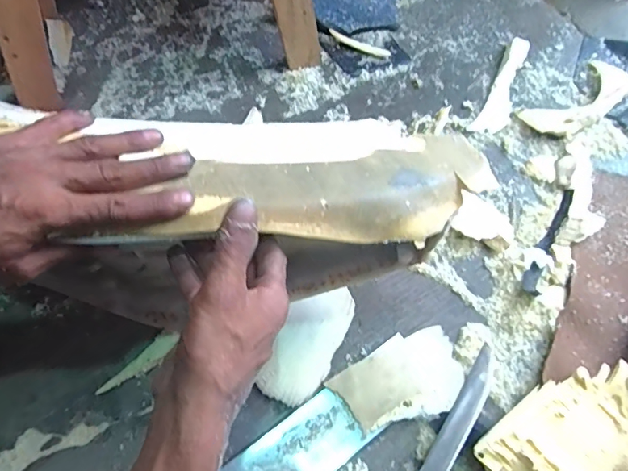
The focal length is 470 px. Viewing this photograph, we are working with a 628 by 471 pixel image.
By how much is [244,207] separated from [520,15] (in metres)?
0.78

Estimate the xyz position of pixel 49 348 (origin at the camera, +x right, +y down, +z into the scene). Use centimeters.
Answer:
(-30.7, 13.2, 54.2)

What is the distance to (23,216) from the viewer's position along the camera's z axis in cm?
28.1

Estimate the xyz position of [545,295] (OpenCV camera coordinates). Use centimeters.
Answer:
(29.2, 7.6, 58.9)

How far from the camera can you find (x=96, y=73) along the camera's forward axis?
0.74m

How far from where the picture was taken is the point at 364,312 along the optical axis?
0.58 metres

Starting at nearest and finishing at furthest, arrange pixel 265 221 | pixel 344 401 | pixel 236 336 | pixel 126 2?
1. pixel 236 336
2. pixel 265 221
3. pixel 344 401
4. pixel 126 2

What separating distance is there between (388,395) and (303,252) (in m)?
0.18

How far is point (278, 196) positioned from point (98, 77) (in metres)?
0.55

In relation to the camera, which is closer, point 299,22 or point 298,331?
point 298,331

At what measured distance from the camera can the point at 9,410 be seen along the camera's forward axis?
51.1 centimetres

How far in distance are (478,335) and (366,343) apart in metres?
0.14

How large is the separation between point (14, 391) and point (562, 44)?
0.96 meters

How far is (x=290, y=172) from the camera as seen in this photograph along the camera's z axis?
14.21 inches

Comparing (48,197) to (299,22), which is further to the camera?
(299,22)

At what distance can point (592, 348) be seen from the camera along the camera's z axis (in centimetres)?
55.8

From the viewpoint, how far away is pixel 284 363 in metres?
0.54

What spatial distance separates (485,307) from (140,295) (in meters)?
0.42

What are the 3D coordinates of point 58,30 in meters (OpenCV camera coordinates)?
(-0.416, -0.334, 0.759)

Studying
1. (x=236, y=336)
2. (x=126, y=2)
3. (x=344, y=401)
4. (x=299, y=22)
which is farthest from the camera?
(x=126, y=2)

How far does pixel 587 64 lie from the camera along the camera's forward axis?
30.80 inches

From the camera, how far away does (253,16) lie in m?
0.82

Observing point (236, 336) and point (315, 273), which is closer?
point (236, 336)
